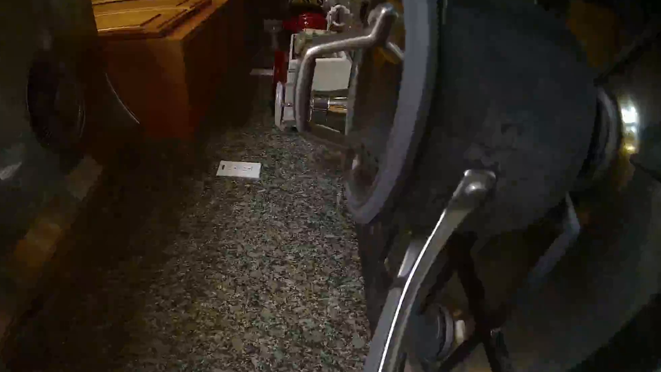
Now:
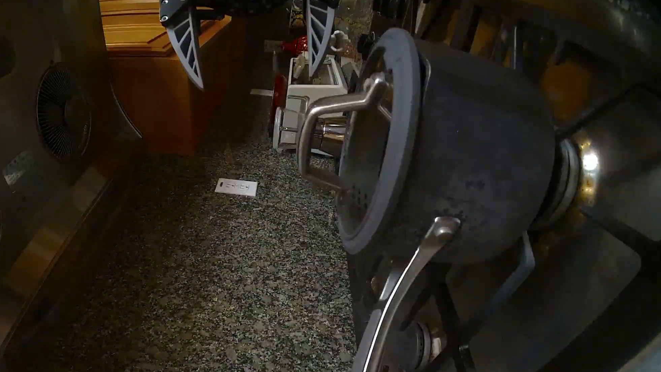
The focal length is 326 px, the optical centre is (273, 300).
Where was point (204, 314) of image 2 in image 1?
[207, 303]
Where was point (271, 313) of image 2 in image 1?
[278, 299]
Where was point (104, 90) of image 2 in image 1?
[97, 76]
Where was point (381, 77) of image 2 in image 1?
[389, 7]
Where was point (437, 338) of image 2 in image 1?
[461, 322]
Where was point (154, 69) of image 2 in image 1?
[148, 51]
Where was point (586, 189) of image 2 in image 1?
[627, 146]
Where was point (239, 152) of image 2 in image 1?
[240, 133]
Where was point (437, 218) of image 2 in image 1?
[467, 172]
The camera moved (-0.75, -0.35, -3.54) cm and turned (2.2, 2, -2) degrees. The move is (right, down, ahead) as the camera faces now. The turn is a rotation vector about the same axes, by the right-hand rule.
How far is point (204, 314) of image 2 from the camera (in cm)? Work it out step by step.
Same point in image 1: (207, 303)
Lens distortion: small
Corrected for the turn = (207, 303) rotated by (-2.2, -2, 2) degrees = (195, 313)
Shift in x = 195 - 204 = -9 px, too small to triangulate
Depth by eye ≈ 62.2 cm
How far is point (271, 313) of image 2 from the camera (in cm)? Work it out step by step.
Same point in image 1: (278, 299)
Lens distortion: small
Corrected for the turn = (278, 299) rotated by (-2.2, -2, 2) degrees = (266, 311)
Shift in x = 266 - 271 = -5 px, too small to triangulate
Depth by eye ≈ 64.0 cm
